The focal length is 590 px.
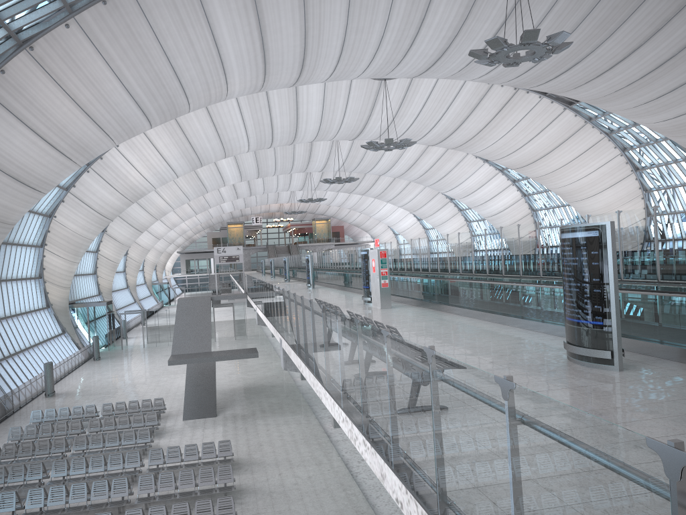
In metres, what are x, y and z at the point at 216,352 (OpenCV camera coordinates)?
(-5.41, 4.04, 25.30)

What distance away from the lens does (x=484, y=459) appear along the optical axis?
2.83 meters

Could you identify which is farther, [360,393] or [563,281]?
[563,281]

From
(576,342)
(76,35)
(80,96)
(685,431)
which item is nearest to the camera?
(685,431)

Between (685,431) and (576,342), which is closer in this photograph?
(685,431)

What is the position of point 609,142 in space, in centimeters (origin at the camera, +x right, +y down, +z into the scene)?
(2169, -936, 4839)

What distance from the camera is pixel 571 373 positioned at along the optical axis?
7.46 metres

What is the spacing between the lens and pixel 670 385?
658 centimetres

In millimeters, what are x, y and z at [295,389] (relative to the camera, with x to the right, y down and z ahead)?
(-2427, 6764, 30525)

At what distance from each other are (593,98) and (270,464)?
30.1 m

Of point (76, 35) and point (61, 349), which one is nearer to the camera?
point (76, 35)

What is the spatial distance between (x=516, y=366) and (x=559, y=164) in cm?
4732

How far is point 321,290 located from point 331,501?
15717 millimetres

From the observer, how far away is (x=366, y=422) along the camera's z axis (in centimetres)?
526

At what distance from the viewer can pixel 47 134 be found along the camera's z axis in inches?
1011

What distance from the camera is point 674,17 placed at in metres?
28.9

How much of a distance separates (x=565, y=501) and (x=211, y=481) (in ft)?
53.2

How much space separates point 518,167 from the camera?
5435 centimetres

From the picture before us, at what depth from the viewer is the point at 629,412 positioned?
18.5 ft

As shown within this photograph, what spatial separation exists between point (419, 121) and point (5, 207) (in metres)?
31.3

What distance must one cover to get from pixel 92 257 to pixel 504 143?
4069 cm

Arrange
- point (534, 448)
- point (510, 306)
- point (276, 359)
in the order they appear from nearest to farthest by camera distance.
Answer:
point (534, 448), point (510, 306), point (276, 359)

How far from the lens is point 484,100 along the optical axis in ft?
151
